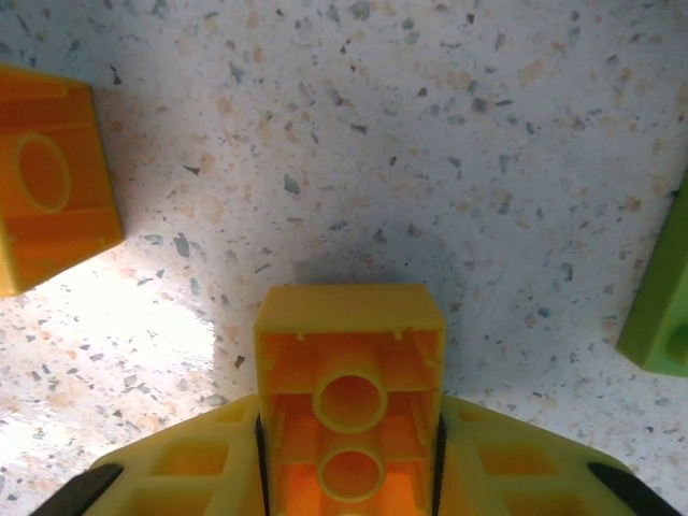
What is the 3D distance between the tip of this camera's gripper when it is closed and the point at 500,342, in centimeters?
3.9

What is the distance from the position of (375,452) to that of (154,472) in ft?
0.12

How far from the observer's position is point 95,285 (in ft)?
0.30

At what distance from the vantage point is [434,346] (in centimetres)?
7.2

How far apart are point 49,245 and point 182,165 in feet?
0.09

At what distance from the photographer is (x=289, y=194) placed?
8.6 centimetres

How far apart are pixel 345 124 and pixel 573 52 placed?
0.05m

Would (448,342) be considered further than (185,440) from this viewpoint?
Yes

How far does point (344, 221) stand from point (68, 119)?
2.09 inches

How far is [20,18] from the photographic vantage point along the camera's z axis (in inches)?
2.97

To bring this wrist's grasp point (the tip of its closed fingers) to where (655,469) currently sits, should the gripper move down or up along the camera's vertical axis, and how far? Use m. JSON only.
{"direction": "down", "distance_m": 0.021}

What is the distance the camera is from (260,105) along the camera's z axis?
0.08 metres

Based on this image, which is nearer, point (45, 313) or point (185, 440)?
point (185, 440)

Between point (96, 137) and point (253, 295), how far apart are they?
4.3 centimetres

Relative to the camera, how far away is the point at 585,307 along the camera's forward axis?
97 millimetres

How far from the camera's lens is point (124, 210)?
0.09m

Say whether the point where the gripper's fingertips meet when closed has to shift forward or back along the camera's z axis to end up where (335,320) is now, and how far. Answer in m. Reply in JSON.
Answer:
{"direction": "back", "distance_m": 0.020}

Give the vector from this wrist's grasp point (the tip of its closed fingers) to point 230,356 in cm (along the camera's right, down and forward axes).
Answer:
(-2.8, -1.3, 0.3)

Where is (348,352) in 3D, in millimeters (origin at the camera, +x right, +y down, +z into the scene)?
(1, 16, 75)

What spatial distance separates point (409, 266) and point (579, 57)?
0.173ft

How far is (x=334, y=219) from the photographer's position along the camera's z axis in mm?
88

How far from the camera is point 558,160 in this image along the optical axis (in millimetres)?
87

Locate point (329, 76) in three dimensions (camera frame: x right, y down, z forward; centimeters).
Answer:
(-0.3, -3.6, 8.0)

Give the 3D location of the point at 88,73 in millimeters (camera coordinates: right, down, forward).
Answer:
(-48, -36, 78)
